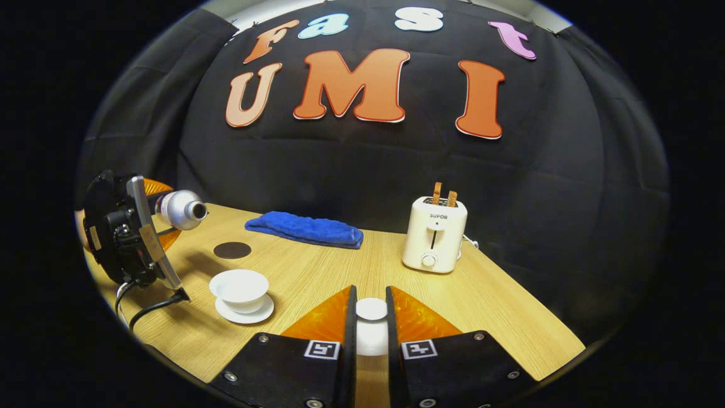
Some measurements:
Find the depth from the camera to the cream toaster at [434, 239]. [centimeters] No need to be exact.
39
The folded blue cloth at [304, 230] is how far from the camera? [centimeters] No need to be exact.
56
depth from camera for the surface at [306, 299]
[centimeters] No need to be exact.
30
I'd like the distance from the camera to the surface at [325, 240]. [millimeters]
536
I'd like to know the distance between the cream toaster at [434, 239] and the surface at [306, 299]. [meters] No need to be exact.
0.28
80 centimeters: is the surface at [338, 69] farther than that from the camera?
No.
